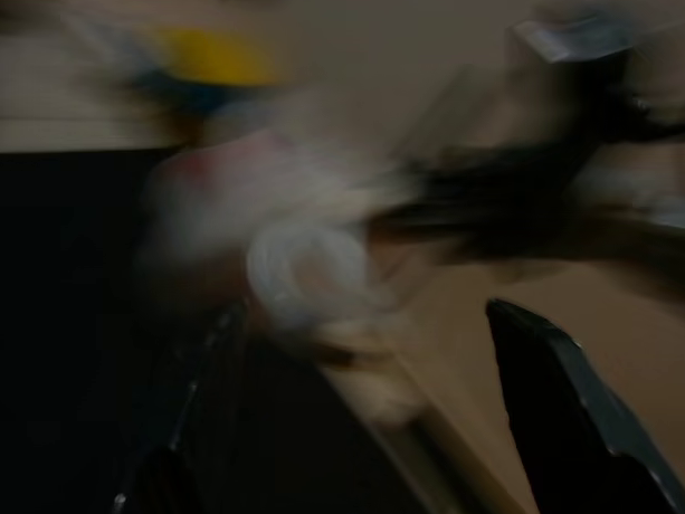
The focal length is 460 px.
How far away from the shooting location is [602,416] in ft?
0.22

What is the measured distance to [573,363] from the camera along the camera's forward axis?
0.255 feet

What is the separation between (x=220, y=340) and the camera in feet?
0.29

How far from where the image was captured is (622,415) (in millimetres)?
69

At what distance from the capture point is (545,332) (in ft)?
0.28
